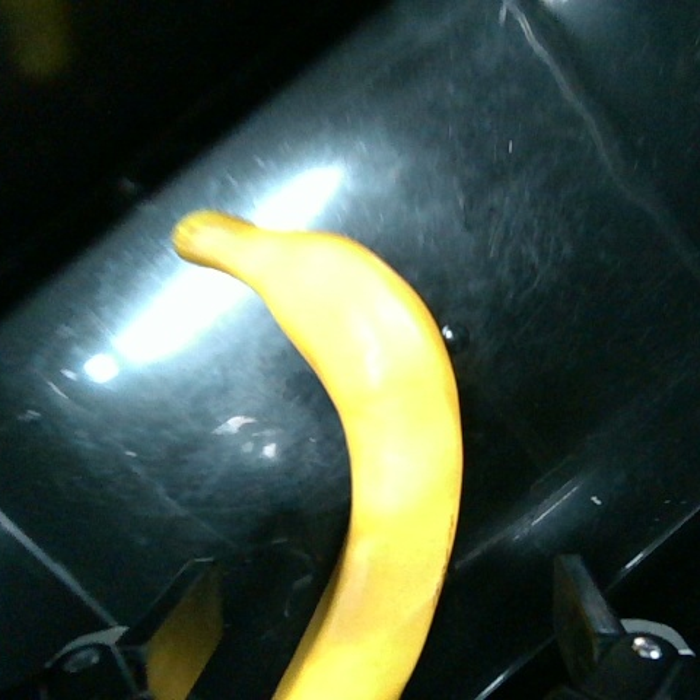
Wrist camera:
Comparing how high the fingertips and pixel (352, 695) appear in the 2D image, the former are higher.
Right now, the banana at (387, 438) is 0.041 m from the gripper tips.
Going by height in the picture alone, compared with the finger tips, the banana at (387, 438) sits higher.
